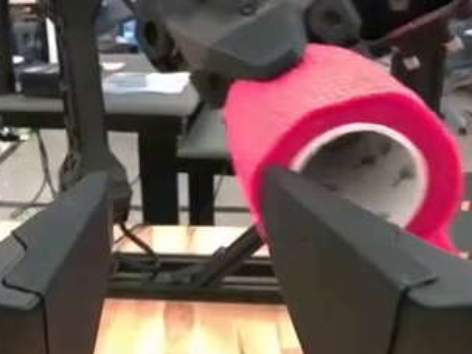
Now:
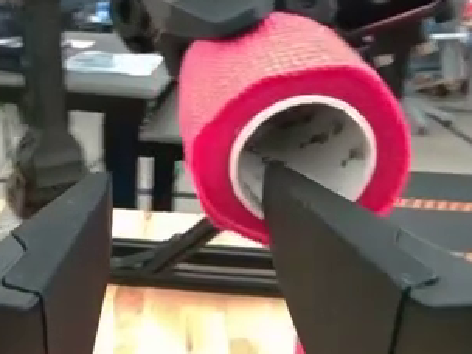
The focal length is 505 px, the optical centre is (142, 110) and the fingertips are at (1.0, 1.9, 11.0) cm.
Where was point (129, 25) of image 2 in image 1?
[156, 48]
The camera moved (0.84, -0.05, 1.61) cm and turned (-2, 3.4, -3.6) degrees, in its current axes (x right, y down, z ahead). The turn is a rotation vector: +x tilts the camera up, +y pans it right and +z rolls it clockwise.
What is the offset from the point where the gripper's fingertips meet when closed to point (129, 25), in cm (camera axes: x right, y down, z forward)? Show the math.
Match in image 1: (156, 48)
Lens distortion: small
Corrected for the turn = (156, 48) rotated by (2, -3.4, 3.6) degrees = (130, 30)
Disparity in y = 30 - 25 = 5 px, too small to triangulate
Estimated depth ~ 31.7 cm
Right of the camera = (x - centre x) * depth / focal length = (129 - 142) * 31.7 / 505 = -0.8 cm
Down from the camera = (y - centre y) * depth / focal length = (25 - 110) * 31.7 / 505 = -5.3 cm
Offset = (right, down, depth) - fingertips = (-0.8, -5.3, 31.7) - (1.0, 1.9, 11.0) = (-1.8, -7.2, 20.7) cm
If I closed now, would that point be between the fingertips? no
